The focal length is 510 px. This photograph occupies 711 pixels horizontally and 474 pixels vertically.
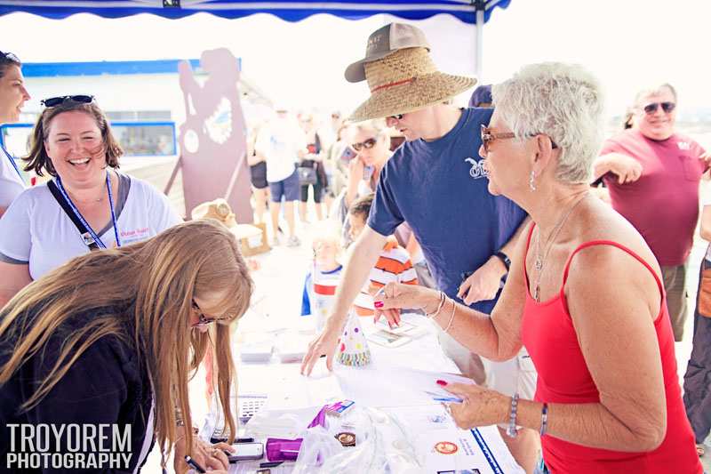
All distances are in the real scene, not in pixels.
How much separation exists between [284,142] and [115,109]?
19618 mm

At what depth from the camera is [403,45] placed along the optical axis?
1944 millimetres

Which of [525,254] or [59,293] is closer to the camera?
[59,293]

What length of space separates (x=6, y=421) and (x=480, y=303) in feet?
5.20

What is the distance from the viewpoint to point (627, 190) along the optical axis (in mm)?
3100

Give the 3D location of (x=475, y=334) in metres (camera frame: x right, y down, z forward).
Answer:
(0.37, 0.30, 1.56)

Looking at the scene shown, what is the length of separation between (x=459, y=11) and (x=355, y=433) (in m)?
3.86

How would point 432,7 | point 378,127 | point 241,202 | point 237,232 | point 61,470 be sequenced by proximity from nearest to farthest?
point 61,470
point 378,127
point 432,7
point 237,232
point 241,202

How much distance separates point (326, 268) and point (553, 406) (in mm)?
1775

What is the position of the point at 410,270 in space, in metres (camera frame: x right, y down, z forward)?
(0.29, 0.18, 2.73)

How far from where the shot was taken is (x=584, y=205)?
3.73ft

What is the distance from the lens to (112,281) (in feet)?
3.73

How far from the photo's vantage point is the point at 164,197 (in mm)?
2207

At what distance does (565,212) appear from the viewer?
3.82 ft

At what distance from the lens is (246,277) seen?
1.25m

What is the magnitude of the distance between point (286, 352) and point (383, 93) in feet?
3.57

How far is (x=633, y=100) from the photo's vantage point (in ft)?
10.5

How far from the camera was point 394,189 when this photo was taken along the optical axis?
212 centimetres

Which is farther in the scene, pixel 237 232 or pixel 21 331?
pixel 237 232

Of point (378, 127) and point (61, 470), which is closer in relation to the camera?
point (61, 470)

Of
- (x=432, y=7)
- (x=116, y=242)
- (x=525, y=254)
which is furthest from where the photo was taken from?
(x=432, y=7)

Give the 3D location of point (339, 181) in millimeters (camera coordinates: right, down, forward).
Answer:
(-255, -853, 7906)

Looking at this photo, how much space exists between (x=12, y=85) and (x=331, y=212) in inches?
108
